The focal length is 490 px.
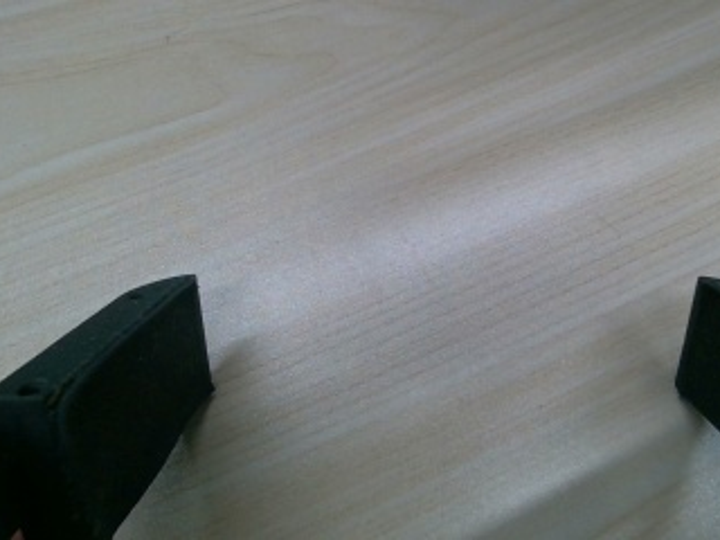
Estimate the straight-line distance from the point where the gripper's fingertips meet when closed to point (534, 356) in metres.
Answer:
0.02

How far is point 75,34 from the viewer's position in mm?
149

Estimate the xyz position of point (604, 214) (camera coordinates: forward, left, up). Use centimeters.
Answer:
(11.2, -5.8, 1.3)

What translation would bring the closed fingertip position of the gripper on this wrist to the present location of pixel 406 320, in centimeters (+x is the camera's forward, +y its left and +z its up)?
(-0.8, 0.9, -0.3)

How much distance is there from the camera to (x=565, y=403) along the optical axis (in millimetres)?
95

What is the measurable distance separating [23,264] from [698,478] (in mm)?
150

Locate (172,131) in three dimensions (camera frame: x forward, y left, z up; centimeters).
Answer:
(13.1, 4.9, 3.6)

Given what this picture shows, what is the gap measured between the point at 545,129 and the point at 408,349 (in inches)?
2.72

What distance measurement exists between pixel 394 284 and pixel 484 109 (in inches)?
2.21

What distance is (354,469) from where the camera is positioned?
0.305ft

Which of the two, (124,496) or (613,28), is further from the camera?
(613,28)

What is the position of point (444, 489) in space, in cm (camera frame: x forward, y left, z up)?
(9.0, -1.6, -4.1)

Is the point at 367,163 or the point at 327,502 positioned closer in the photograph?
the point at 327,502

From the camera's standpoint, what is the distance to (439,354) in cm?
10.1

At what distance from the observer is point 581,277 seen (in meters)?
0.10

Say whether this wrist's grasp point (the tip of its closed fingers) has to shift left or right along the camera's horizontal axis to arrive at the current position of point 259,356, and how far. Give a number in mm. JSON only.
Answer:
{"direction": "left", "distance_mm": 39}

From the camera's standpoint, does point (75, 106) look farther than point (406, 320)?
Yes

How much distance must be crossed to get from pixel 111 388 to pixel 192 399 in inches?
0.79

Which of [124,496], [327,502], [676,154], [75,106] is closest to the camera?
[124,496]

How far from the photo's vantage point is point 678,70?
129 mm

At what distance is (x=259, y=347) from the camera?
4.12 inches

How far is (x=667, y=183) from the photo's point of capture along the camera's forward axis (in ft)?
0.37

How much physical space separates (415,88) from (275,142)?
0.133 feet

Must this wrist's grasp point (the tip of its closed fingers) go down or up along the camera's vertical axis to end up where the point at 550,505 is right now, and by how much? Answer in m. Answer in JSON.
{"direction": "down", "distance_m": 0.036}

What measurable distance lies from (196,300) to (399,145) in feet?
0.22

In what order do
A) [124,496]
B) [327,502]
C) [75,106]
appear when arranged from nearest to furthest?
[124,496]
[327,502]
[75,106]

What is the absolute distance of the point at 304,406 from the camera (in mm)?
99
